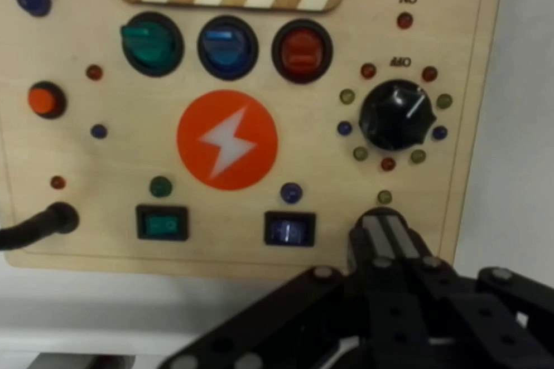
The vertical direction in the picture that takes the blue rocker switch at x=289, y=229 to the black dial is up.
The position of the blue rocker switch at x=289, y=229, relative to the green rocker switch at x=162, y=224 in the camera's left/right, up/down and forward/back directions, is 52 mm right, 2 mm down and 1 mm back.
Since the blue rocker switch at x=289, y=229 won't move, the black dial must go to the left in the image to meet it.
